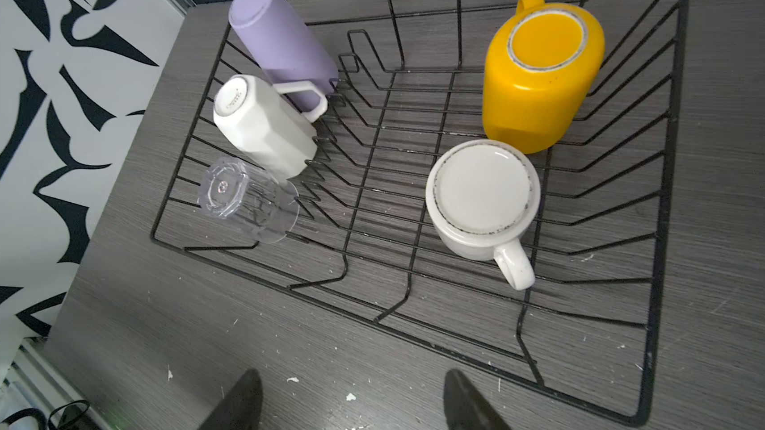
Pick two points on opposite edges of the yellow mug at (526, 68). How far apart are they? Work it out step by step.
Actual span ~ 8.0 cm
Edges: (488, 49), (584, 97)
Span in pixels = sqrt((584 - 488)**2 + (97 - 49)**2) = 107 px
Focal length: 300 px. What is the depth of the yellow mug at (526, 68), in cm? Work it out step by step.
Distance from the camera = focal length * actual span / span in pixels = 300 * 8.0 / 107 = 22.4 cm
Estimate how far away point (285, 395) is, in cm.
35.5
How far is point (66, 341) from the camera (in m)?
0.519
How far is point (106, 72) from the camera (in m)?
0.576
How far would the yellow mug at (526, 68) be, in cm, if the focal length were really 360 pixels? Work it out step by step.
Distance from the camera = focal length * actual span / span in pixels = 360 * 8.0 / 107 = 26.9 cm
